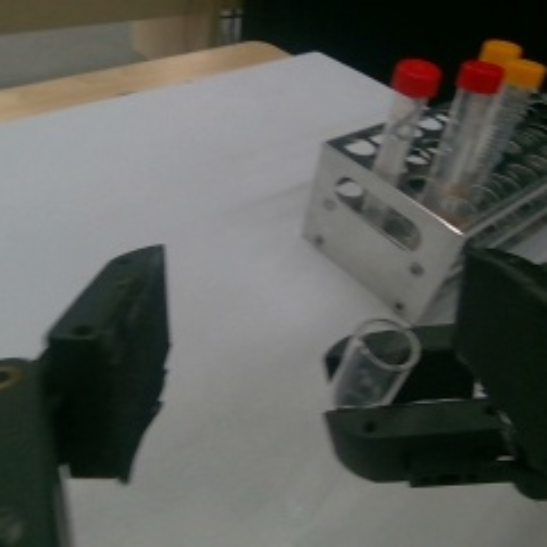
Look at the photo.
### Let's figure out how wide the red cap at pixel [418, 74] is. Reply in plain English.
The breadth of the red cap at pixel [418, 74] is about 2.3 centimetres.

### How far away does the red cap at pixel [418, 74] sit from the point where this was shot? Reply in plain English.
The red cap at pixel [418, 74] is at a depth of 23.9 centimetres.

